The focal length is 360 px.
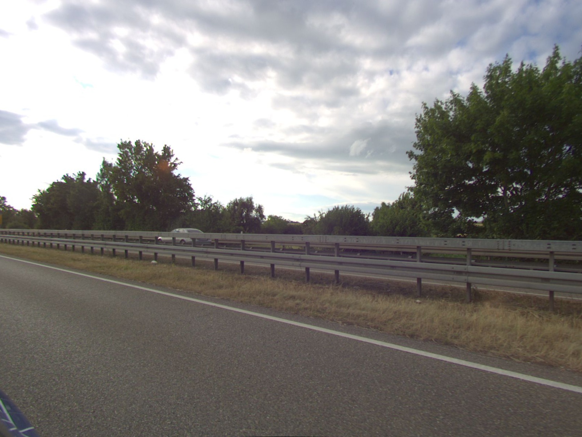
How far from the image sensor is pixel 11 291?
809 cm

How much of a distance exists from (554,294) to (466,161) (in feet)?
36.9

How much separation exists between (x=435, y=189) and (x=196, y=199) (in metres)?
28.0

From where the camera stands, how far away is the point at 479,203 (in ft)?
61.8

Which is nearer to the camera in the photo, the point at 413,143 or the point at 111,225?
the point at 413,143

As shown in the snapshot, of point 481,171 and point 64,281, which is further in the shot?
point 481,171

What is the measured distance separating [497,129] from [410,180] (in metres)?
7.11

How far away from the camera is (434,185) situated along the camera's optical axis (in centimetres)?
1916

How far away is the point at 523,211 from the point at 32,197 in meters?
72.7

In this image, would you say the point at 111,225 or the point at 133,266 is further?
the point at 111,225

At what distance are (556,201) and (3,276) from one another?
69.0 feet

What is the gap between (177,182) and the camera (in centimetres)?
3800

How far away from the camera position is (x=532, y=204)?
54.8 ft

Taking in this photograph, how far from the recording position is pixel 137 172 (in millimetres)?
39372

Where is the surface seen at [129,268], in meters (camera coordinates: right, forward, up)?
(-5.30, 11.80, -1.60)

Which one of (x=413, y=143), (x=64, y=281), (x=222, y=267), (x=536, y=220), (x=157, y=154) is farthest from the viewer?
(x=157, y=154)

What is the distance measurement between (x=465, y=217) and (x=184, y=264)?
14.4 meters

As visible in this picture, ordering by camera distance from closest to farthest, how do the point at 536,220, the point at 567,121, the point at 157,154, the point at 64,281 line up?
the point at 64,281
the point at 567,121
the point at 536,220
the point at 157,154

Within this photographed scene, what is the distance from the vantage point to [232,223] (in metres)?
34.9

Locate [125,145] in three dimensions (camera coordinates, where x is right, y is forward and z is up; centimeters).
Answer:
(-1818, 3944, 774)

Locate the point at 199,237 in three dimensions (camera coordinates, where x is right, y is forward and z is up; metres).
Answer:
(-3.21, 12.61, -0.65)

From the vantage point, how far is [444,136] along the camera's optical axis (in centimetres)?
1702

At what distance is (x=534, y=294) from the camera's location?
25.8 ft
